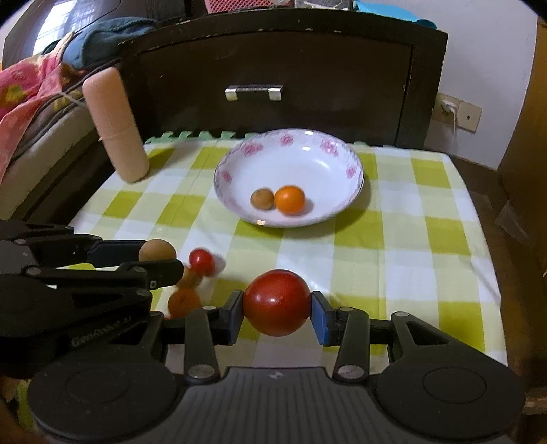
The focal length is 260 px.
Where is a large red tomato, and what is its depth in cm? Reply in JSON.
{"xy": [277, 302], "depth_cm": 12.3}
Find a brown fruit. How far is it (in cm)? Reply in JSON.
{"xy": [157, 251], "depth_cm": 16.8}
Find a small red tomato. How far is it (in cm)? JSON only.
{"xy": [202, 260], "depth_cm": 24.4}
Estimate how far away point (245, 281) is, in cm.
25.1
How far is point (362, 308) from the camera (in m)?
0.220
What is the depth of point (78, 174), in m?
0.346
